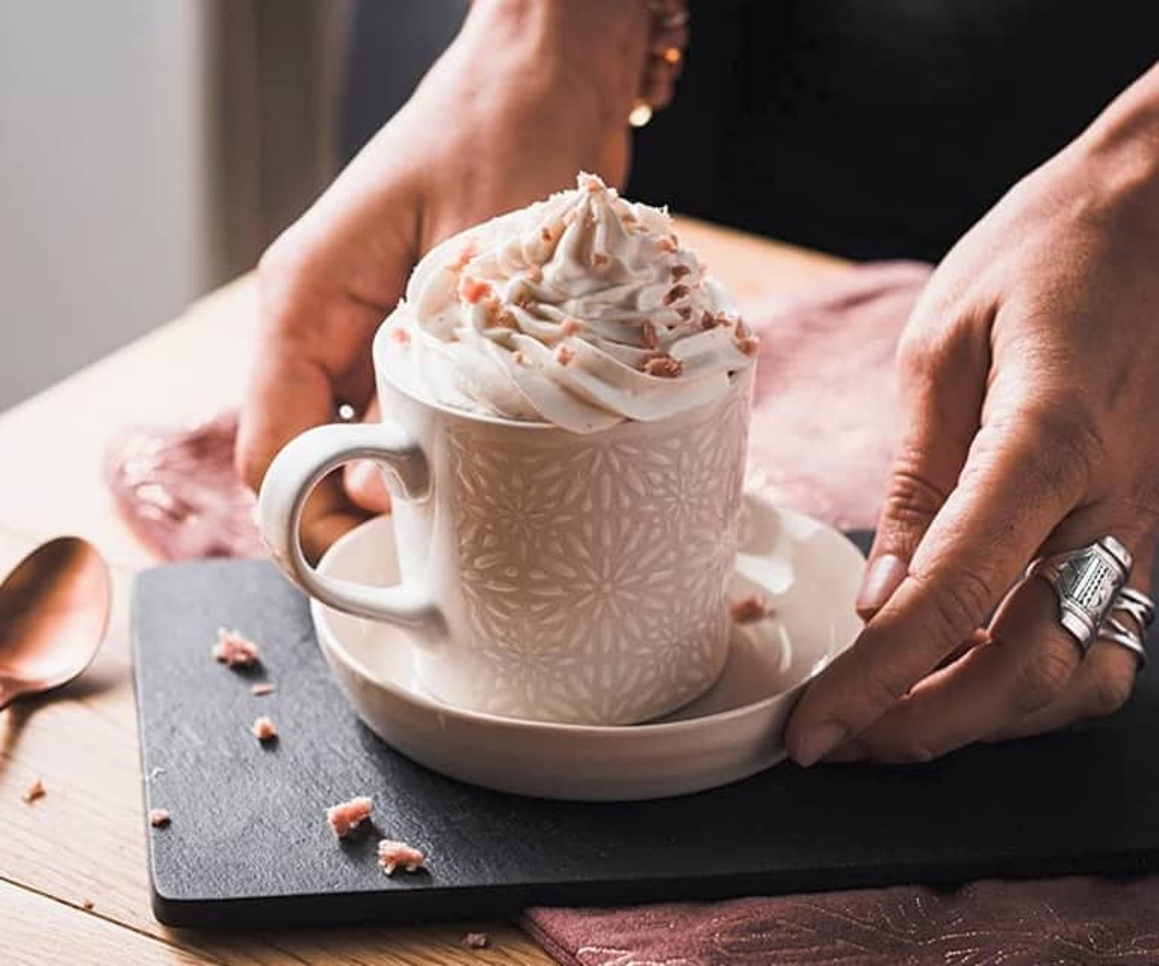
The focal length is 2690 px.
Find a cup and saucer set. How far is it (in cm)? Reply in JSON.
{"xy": [567, 597], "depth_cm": 62.5}
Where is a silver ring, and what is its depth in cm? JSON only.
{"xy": [1085, 585], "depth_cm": 66.3}
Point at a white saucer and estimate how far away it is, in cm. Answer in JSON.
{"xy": [629, 750], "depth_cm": 62.3}
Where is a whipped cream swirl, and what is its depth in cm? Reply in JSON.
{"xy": [571, 316], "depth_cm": 61.0}
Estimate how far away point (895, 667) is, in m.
0.64
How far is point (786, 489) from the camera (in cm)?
80.7
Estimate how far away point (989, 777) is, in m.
0.65
